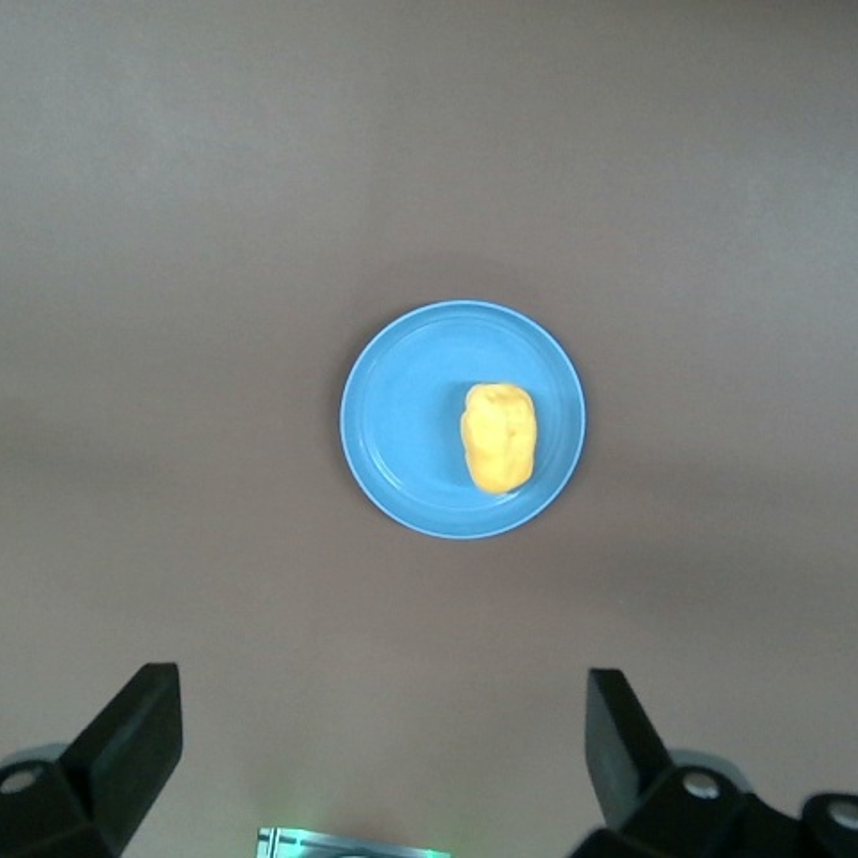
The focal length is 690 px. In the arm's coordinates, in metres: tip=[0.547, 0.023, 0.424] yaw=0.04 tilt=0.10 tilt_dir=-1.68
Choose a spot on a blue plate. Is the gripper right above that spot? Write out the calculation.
Blue plate: at (413, 376)
Spot straight below the gripper: (423, 397)
Offset right in the image ≈ -0.008 m
Offset up in the image ≈ 0.018 m
Image right, in the arm's axes = (cos(yaw), sin(yaw)) = (cos(0.04), sin(0.04)) = (0.999, 0.040)
Image up, in the arm's axes = (-sin(yaw), cos(yaw)) = (-0.040, 0.999)
Move = offset right × image right + offset up × image up = -0.008 × (0.999, 0.040) + 0.018 × (-0.040, 0.999) = (-0.009, 0.018) m
Target = tip + move = (0.547, 0.023) + (-0.009, 0.018) = (0.538, 0.041) m
Length of the move = √((-0.009)² + 0.018²) = 0.02012 m
Lined up (within 0.02 m)? 0.02012 ≥ 0.02, so no
